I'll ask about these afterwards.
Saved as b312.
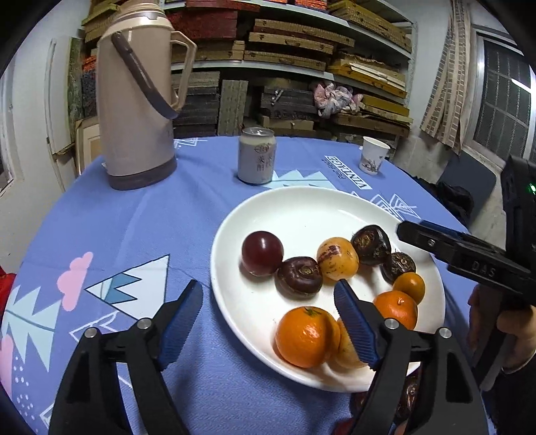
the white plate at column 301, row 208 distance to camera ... 27 cm
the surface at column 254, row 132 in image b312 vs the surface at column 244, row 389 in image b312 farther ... the surface at column 254, row 132 in image b312
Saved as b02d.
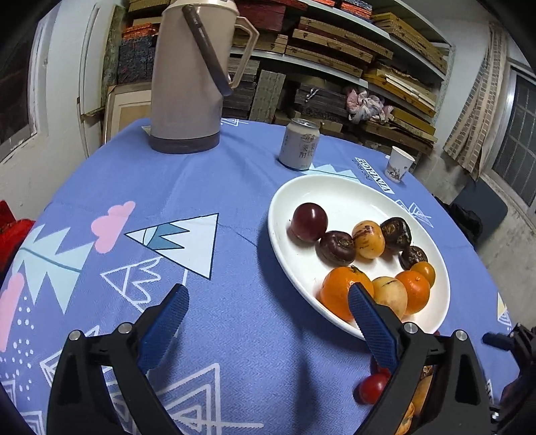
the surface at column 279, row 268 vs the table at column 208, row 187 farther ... the table at column 208, row 187
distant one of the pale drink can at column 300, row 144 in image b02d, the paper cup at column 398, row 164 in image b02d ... the paper cup
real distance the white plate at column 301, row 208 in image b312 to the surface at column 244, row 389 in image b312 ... 22 cm
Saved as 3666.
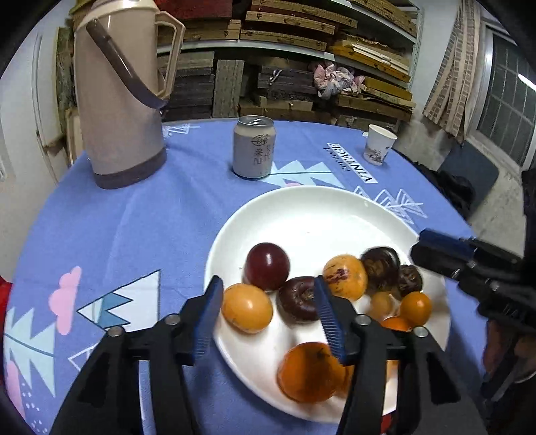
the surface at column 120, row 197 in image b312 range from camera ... 29 cm
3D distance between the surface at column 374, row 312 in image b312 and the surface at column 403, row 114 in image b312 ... 180 cm
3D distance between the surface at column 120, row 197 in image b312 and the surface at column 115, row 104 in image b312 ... 16 cm
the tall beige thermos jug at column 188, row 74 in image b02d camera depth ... 25 cm
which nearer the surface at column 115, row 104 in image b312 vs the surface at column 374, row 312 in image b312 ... the surface at column 374, row 312 in image b312
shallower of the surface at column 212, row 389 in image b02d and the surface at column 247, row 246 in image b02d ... the surface at column 212, row 389 in image b02d
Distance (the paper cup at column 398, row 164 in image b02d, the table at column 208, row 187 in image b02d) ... 47 cm
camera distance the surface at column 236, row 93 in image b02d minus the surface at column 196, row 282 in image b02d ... 93 cm
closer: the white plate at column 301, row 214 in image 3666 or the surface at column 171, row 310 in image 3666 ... the surface at column 171, row 310 in image 3666
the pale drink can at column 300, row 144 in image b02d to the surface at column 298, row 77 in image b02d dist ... 112 cm
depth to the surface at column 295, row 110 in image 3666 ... 117 cm
